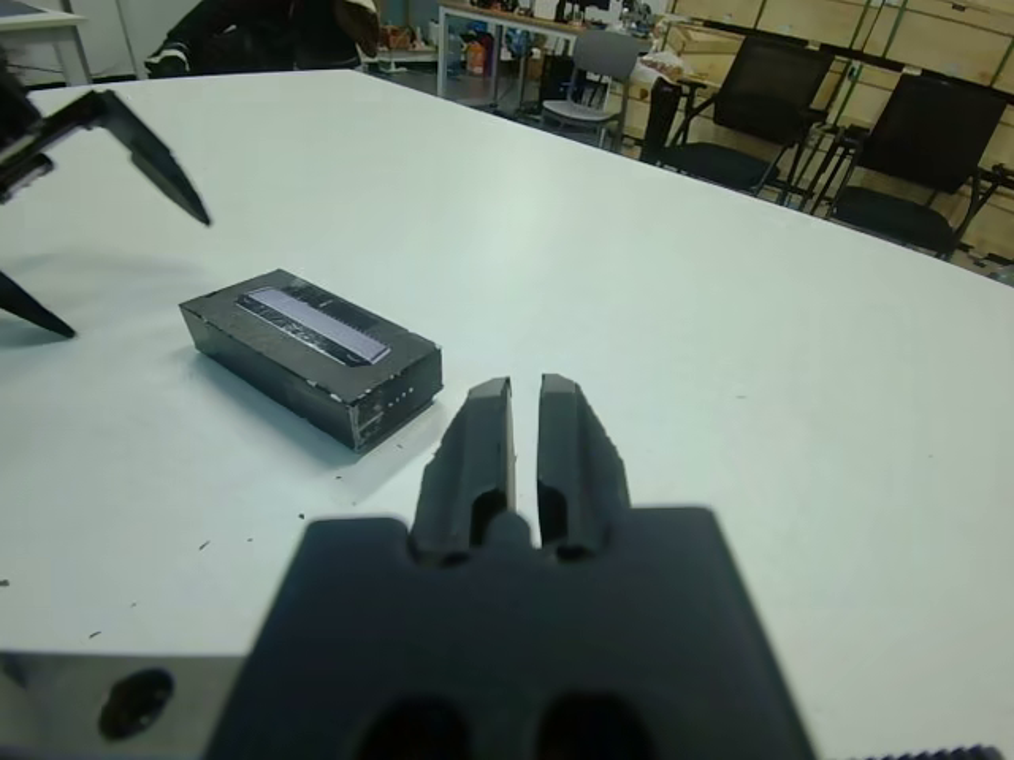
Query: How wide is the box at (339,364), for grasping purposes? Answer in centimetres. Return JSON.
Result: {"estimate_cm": 6.0}
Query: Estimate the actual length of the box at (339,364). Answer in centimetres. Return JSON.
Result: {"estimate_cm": 11.4}
